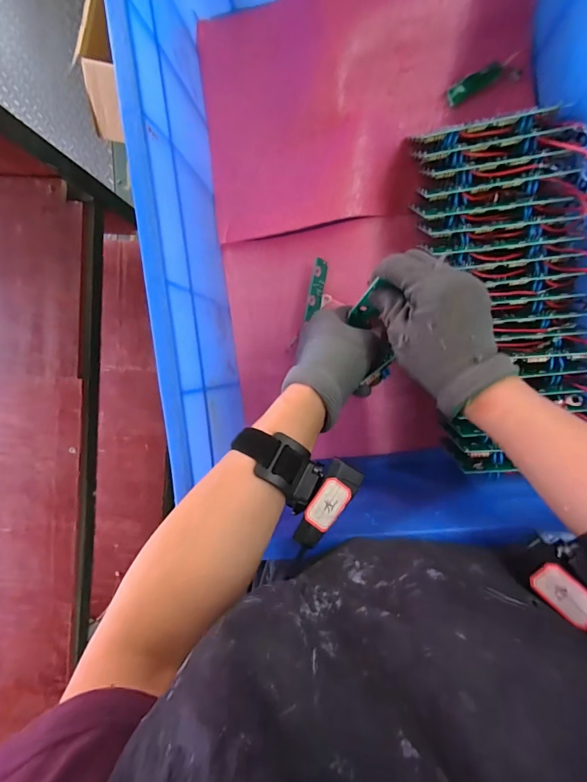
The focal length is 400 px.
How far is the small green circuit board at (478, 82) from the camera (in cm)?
45.2
